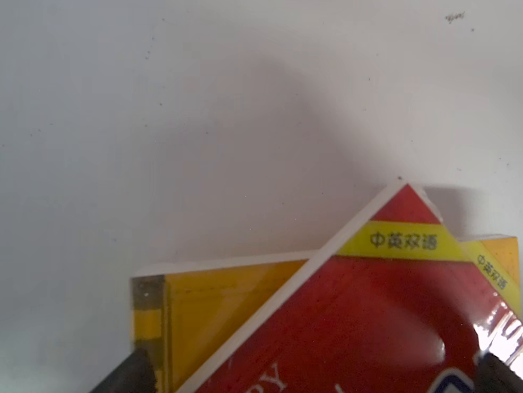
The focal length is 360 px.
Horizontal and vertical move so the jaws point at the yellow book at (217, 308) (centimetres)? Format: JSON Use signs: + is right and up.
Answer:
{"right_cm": -3.0, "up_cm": 0.2}
